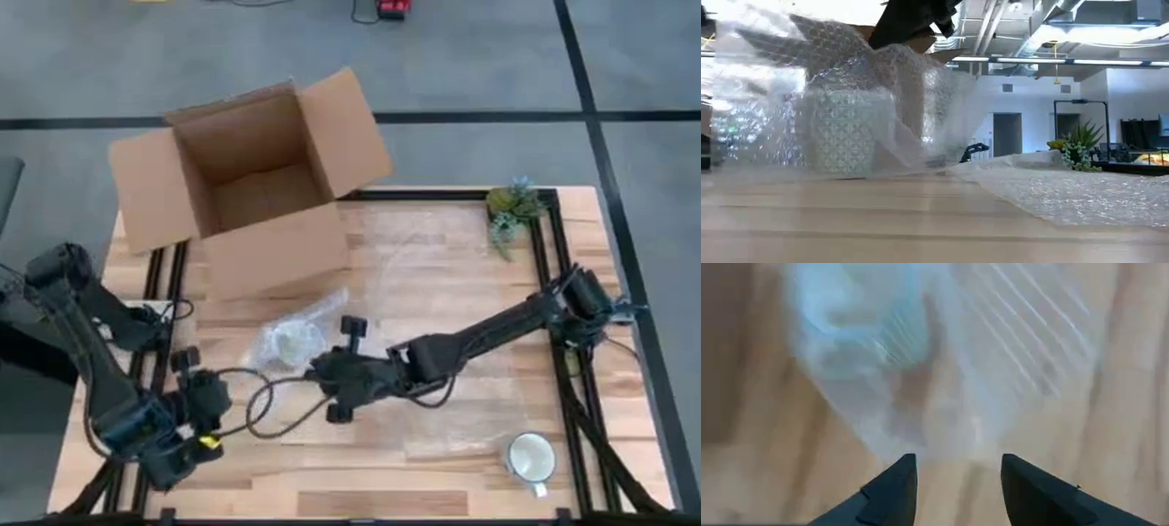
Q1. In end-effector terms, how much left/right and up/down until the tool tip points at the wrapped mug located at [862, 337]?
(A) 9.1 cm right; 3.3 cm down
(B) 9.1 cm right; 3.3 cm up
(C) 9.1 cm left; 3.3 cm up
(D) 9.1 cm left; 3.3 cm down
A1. (C) 9.1 cm left; 3.3 cm up

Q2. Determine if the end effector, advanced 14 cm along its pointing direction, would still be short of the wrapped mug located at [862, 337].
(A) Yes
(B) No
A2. (A) Yes

